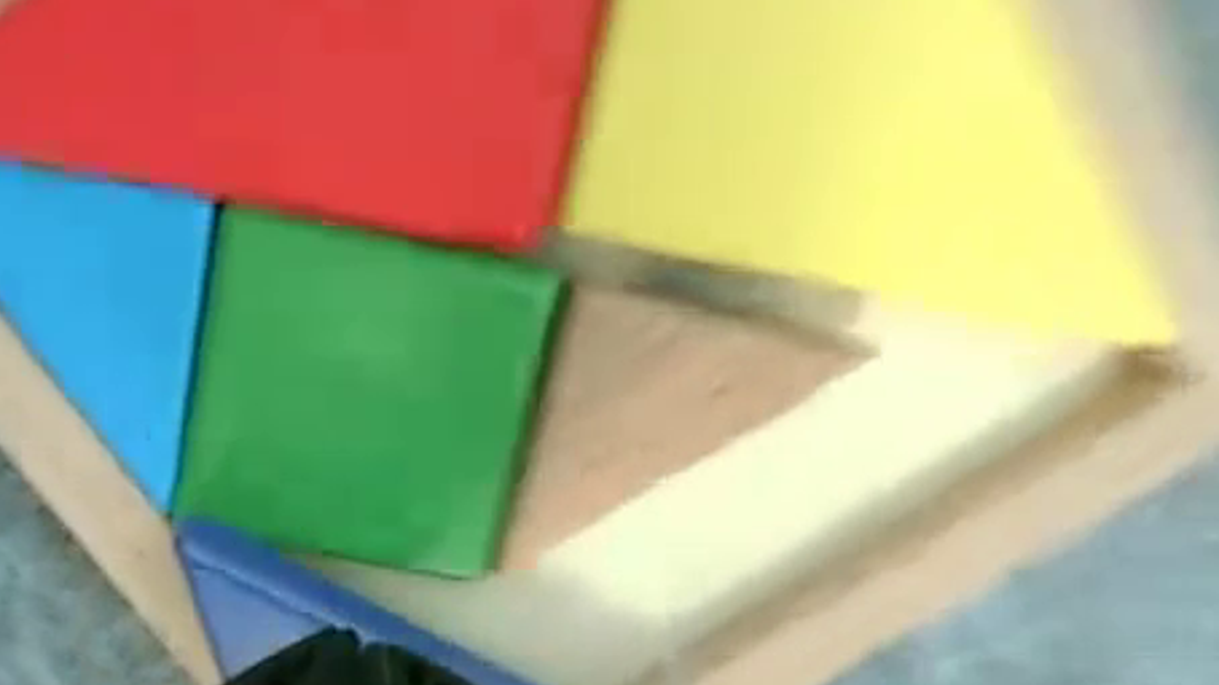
<question>Would a hand coming straight in from the right edge of the frame pass the blue triangle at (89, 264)'s horizontal position before reaching the green square's?
A) yes
B) no</question>
<answer>B)</answer>
<question>If the arm slides the green square to the left in the image, does that move it away from or toward the blue triangle?
A) away from
B) toward</question>
<answer>B)</answer>
